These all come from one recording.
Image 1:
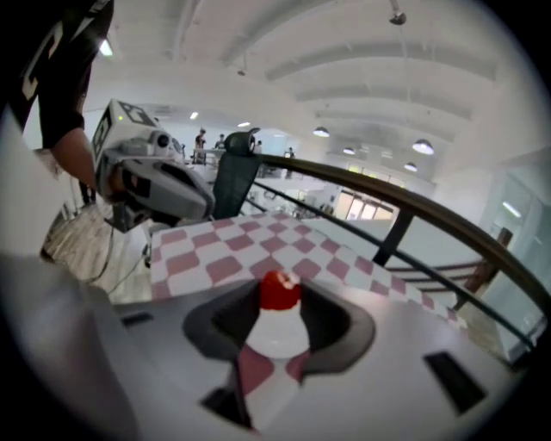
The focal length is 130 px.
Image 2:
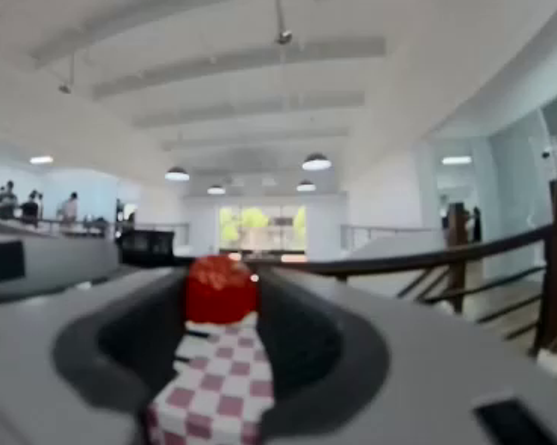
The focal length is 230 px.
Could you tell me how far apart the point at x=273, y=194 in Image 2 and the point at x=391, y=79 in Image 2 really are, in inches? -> The real-world distance between the point at x=273, y=194 in Image 2 and the point at x=391, y=79 in Image 2 is approximately 203.5 inches.
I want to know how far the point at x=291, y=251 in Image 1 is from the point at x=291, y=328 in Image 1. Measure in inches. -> The distance of the point at x=291, y=251 in Image 1 from the point at x=291, y=328 in Image 1 is about 8.9 inches.
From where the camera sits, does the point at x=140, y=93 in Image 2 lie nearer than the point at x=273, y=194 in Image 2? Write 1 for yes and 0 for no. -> 1
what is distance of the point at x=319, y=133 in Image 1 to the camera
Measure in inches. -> The distance between the lens and the point at x=319, y=133 in Image 1 is 157.6 inches.
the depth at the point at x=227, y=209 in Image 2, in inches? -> Relative to the camera, the point at x=227, y=209 in Image 2 sits at a depth of 299.1 inches.
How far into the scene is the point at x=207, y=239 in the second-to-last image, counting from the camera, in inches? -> Seen from the camera, the point at x=207, y=239 in the second-to-last image lies at a depth of 15.0 inches.
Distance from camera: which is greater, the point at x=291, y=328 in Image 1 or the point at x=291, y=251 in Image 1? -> Of the point at x=291, y=328 in Image 1 and the point at x=291, y=251 in Image 1, the one farther from the camera is the point at x=291, y=251 in Image 1.
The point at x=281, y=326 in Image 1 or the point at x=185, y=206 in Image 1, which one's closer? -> Looking at the point at x=185, y=206 in Image 1 and the point at x=281, y=326 in Image 1, the camera sits closer to the point at x=185, y=206 in Image 1.
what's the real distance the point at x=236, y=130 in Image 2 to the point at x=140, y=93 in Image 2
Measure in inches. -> The point at x=236, y=130 in Image 2 and the point at x=140, y=93 in Image 2 are 110.1 inches apart.
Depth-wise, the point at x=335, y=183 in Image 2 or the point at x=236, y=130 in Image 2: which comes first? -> Looking at the point at x=335, y=183 in Image 2 and the point at x=236, y=130 in Image 2, what sits nearer the lens is the point at x=236, y=130 in Image 2.
